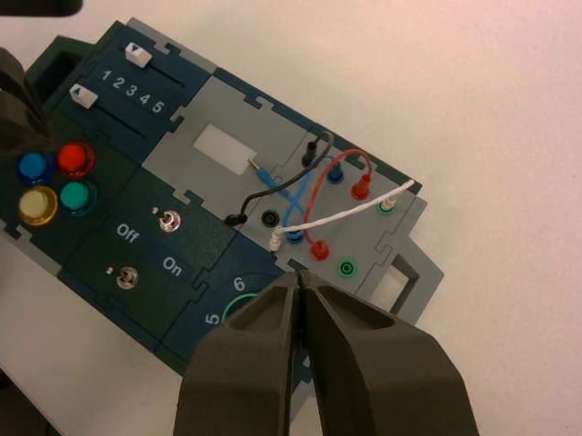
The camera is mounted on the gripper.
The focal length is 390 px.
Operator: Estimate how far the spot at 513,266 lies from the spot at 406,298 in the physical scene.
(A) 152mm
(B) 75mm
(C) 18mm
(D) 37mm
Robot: A
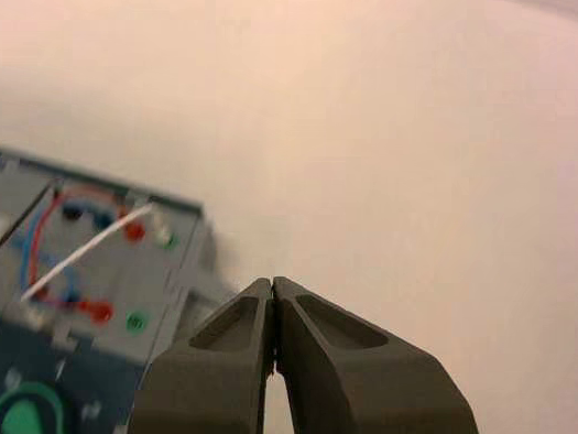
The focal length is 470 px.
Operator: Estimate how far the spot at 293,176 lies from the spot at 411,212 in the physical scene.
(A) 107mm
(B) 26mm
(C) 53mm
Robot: A
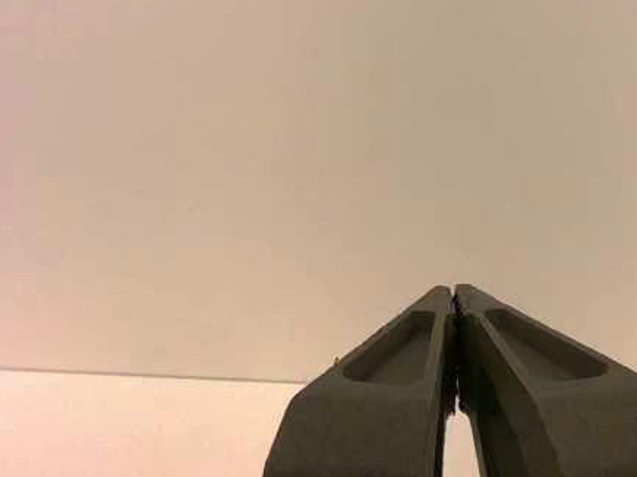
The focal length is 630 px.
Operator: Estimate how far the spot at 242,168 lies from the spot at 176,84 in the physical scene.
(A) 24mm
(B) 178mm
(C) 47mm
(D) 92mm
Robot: D
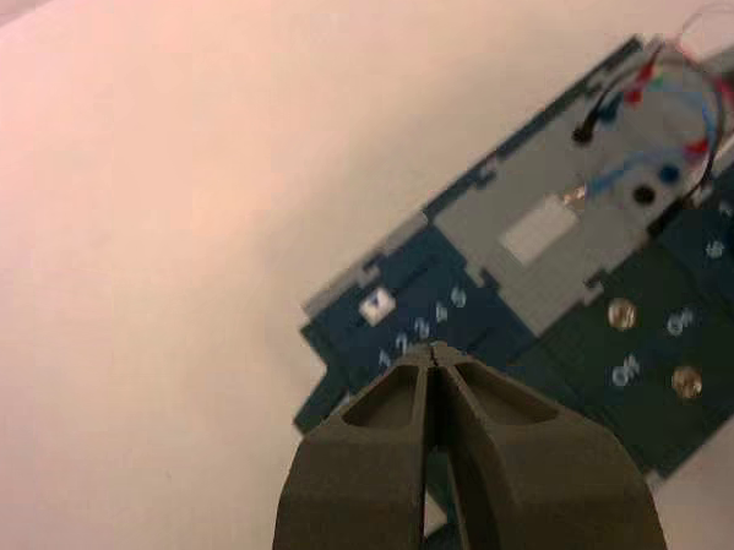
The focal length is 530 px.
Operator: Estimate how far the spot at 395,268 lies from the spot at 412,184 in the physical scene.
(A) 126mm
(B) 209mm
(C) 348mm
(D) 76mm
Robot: A
